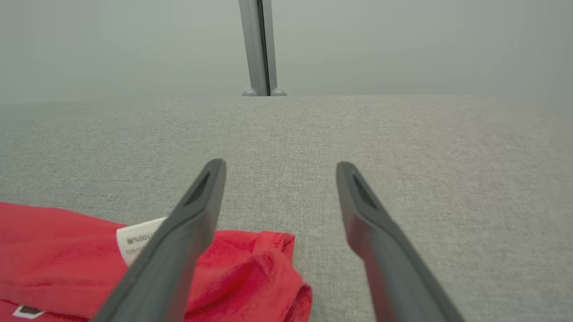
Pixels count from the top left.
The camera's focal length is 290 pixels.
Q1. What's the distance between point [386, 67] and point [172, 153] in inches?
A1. The real-world distance between point [386, 67] and point [172, 153] is approximately 20.0 in.

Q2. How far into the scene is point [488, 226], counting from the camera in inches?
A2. Point [488, 226] appears at a camera distance of 7.5 in.

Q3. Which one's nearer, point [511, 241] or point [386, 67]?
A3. Between point [511, 241] and point [386, 67], the one more in the foreground is point [511, 241].

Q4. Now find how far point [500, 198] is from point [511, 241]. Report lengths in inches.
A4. A string stretched from point [511, 241] to point [500, 198] would measure 1.6 in.

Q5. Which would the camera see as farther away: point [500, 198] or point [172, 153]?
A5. Out of point [500, 198] and point [172, 153], the one further from the camera is point [172, 153].

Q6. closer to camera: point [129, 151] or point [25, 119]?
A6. Comparing point [129, 151] with point [25, 119], the nearer to the camera is point [129, 151].

